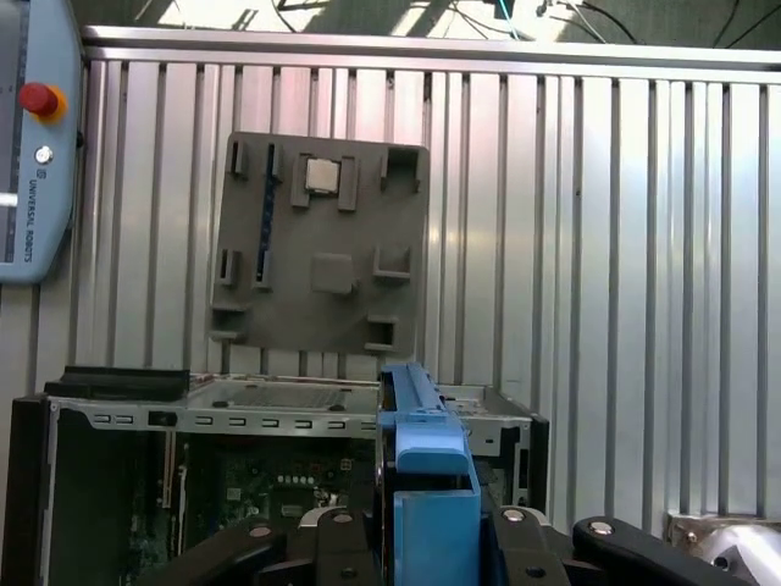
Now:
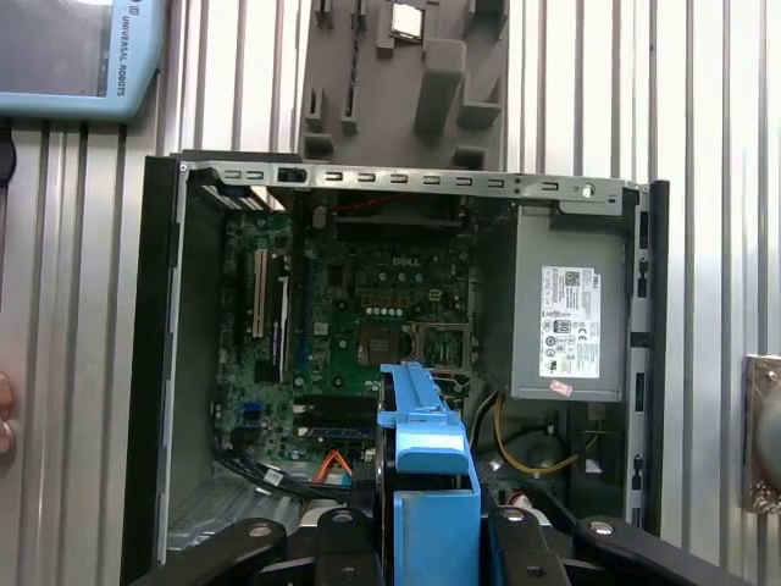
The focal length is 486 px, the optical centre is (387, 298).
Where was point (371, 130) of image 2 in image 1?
[286, 288]
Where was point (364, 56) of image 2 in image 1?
[279, 209]
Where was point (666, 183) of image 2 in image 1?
[545, 425]
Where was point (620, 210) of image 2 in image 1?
[498, 450]
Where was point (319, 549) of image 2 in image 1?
on the gripper
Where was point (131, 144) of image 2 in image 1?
[44, 301]
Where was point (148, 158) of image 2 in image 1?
[15, 402]
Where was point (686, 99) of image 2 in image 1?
[610, 249]
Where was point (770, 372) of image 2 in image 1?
[690, 534]
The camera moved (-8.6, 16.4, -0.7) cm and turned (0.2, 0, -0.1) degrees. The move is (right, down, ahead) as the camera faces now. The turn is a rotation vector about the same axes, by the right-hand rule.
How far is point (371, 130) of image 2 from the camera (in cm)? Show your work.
Match in image 1: (286, 288)
Lens distortion: small
Corrected for the turn = (286, 288) rotated by (-0.2, 0, 0.1) degrees = (286, 290)
Shift in y = 290 - 130 = 160 px
Pixels from centre = 290 - 298 = -8 px
Depth = (focal length · move down - pixels from centre · move ahead) / shift = (486 · 16.4 - (-8) · (-0.7)) / 160 = (7970.4 - 5.6) / 160 = 7964.8 / 160 = 49.8 cm
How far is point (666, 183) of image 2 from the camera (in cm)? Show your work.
Match in image 1: (545, 425)
Lens distortion: small
Corrected for the turn = (545, 425) rotated by (-0.2, 0, 0.1) degrees = (545, 427)
Shift in y = 427 - 183 = 244 px
Pixels from centre = 427 - 298 = 129 px
Depth = (focal length · move down - pixels from centre · move ahead) / shift = (486 · 16.4 - 129 · (-0.7)) / 244 = (7970.4 - (-90.3)) / 244 = 8060.7 / 244 = 33.0 cm
